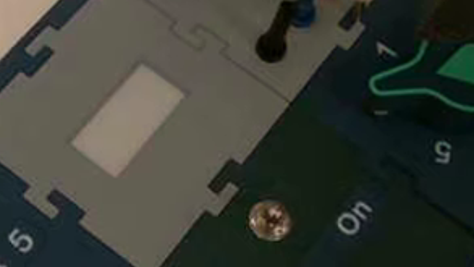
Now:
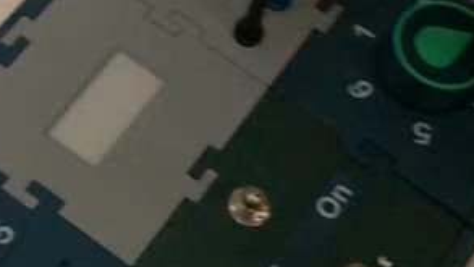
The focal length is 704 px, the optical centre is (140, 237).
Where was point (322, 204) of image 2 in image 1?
[343, 221]
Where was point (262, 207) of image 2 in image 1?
[283, 222]
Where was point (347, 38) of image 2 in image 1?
[369, 55]
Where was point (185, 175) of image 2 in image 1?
[206, 188]
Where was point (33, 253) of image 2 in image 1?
[52, 262]
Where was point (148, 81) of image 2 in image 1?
[170, 93]
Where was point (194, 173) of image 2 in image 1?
[215, 187]
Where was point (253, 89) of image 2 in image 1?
[274, 104]
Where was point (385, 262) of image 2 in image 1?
out of view
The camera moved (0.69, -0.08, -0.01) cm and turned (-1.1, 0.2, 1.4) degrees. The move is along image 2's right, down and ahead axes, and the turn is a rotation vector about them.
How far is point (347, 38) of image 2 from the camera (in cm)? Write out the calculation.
Match in image 1: (369, 55)
Lens distortion: small
Corrected for the turn = (369, 55) rotated by (1.1, -0.2, -1.4) degrees = (363, 35)
Shift in x = 363 - 347 = 16 px
Pixels from centre = 363 - 140 = 223 px
Depth = (focal length × move right - pixels from centre × move ahead) / shift = (704 × 0.69 - 223 × (-0.01)) / 16 = (485.76 - (-2.23)) / 16 = 487.99 / 16 = 30.5 cm
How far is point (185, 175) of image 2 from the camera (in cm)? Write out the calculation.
Match in image 1: (206, 188)
Lens distortion: small
Corrected for the turn = (206, 188) rotated by (1.1, -0.2, -1.4) degrees = (202, 173)
Shift in x = 202 - 185 = 17 px
Pixels from centre = 202 - 140 = 62 px
Depth = (focal length × move right - pixels from centre × move ahead) / shift = (704 × 0.69 - 62 × (-0.01)) / 17 = (485.76 - (-0.62)) / 17 = 486.38 / 17 = 28.6 cm
